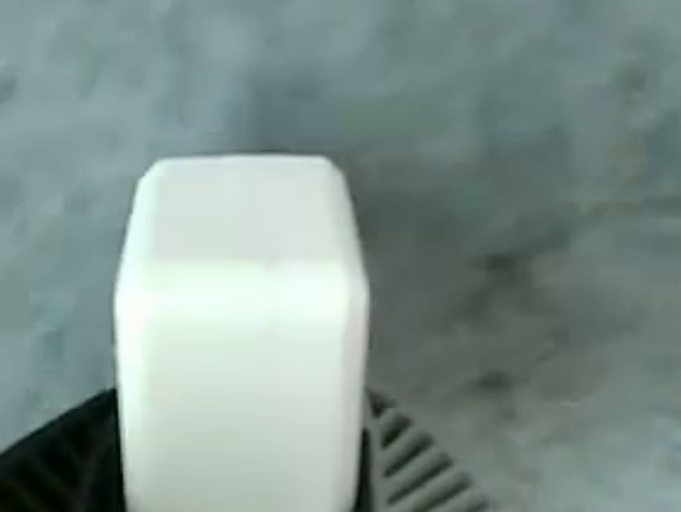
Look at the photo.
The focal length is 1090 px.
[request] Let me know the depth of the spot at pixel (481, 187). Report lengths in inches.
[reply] The estimated depth of the spot at pixel (481, 187) from the camera is 4.5 in.
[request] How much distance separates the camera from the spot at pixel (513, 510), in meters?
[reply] The spot at pixel (513, 510) appears at a camera distance of 0.103 m.
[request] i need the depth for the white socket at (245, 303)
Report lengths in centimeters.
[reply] The range from the camera to the white socket at (245, 303) is 9.2 cm.
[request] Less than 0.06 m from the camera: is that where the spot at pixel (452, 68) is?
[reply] no
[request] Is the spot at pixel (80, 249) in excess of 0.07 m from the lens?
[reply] yes
